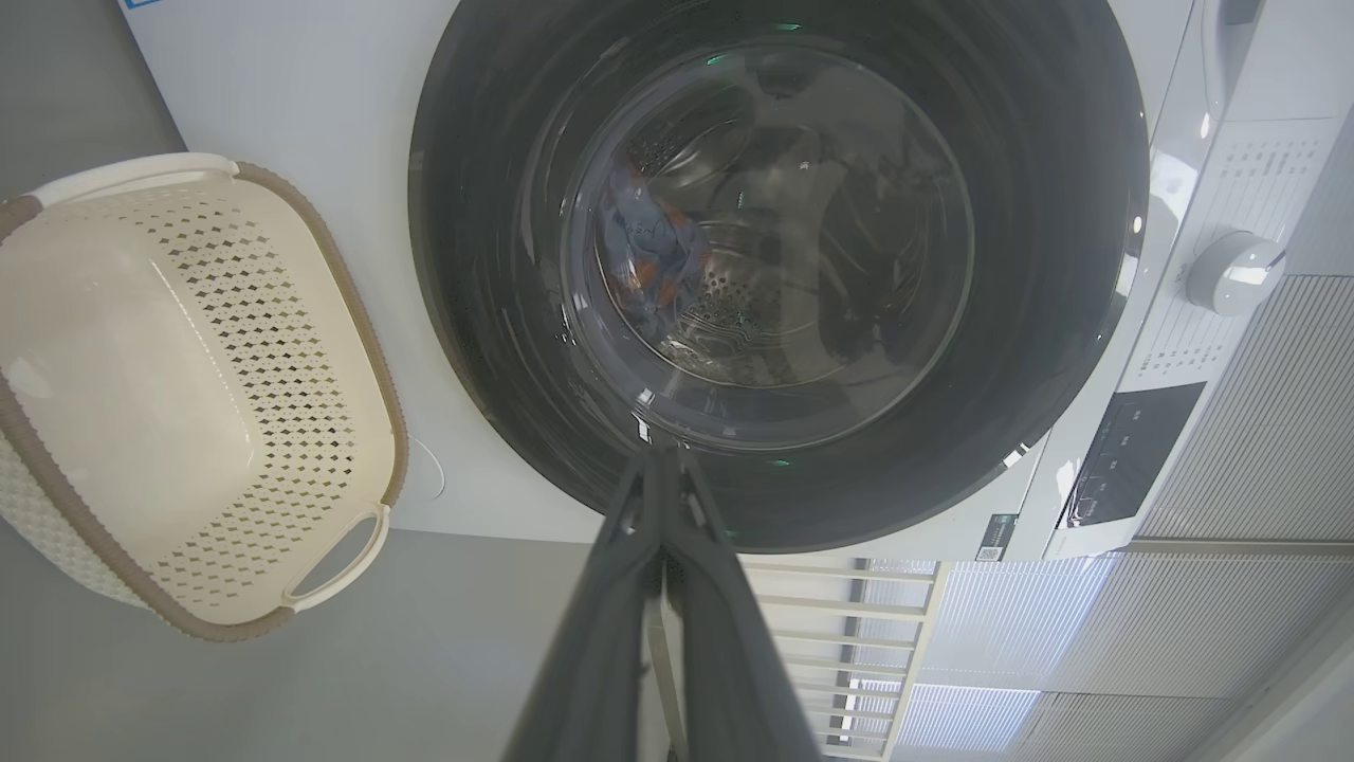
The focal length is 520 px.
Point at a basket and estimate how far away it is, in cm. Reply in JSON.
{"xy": [212, 264], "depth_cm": 38.3}
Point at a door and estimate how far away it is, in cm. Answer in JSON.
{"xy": [782, 422], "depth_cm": 44.2}
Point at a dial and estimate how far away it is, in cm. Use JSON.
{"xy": [1232, 273], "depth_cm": 31.0}
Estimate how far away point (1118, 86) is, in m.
0.255
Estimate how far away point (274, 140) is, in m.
0.367
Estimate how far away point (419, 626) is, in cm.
66.0
